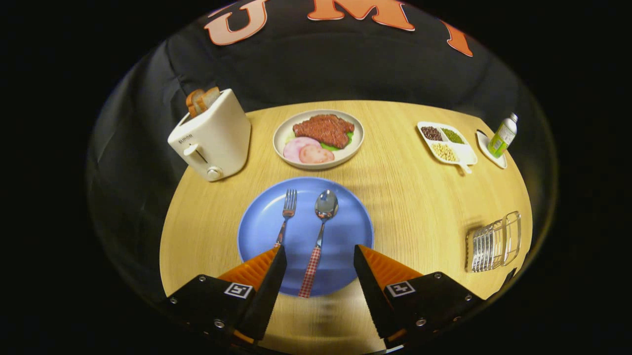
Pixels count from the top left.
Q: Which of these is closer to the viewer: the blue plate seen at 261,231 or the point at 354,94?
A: the blue plate seen at 261,231
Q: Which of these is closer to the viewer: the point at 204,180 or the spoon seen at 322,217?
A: the spoon seen at 322,217
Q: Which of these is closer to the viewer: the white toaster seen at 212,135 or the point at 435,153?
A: the white toaster seen at 212,135
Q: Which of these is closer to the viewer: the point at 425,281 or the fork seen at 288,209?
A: the point at 425,281
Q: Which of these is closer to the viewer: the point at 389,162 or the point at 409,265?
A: the point at 409,265
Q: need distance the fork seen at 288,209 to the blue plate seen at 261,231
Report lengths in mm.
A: 62mm
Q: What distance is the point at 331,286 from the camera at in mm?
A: 177mm
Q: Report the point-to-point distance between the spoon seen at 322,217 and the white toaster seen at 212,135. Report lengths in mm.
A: 252mm
